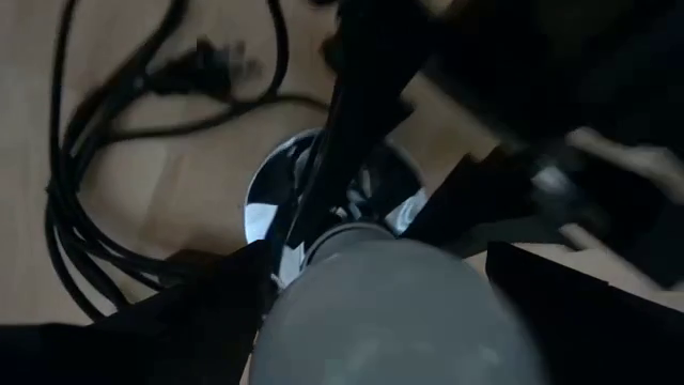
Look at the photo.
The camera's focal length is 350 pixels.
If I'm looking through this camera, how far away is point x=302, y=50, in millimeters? 170
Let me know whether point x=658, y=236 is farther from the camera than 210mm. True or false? False
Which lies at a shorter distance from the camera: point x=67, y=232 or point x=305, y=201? point x=305, y=201
